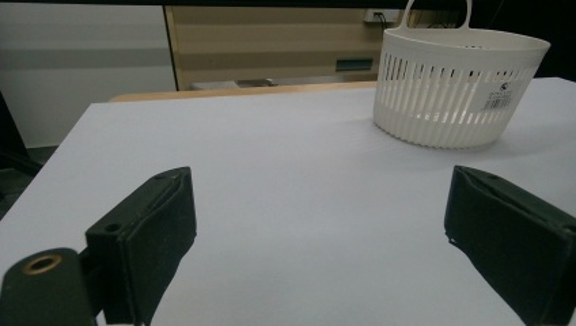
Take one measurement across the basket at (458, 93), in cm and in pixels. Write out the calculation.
Actual span ≈ 14.9 cm
Edges: (383, 41), (513, 112)
Span in pixels = √((513 - 383)² + (112 - 41)²) = 148 px
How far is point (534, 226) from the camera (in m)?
0.07
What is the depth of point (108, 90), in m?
1.26
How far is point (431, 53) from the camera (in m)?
0.26
